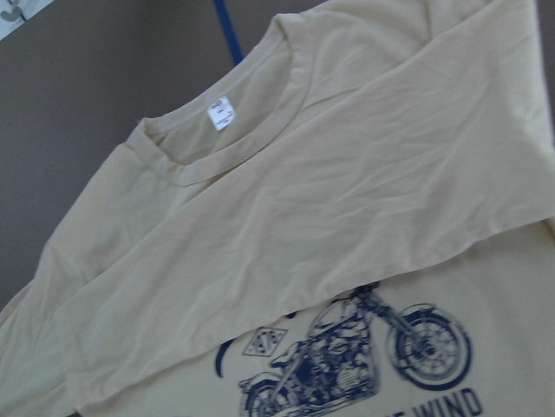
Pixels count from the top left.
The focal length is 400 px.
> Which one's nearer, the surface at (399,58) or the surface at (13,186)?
The surface at (399,58).
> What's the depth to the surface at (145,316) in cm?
~34.9 centimeters.
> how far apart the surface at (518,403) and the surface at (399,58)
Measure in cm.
~24.6 centimeters.
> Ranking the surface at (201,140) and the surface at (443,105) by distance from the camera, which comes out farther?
The surface at (201,140).
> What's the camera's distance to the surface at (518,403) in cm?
~24.3 centimeters.
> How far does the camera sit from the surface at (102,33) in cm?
~42.0 centimeters.
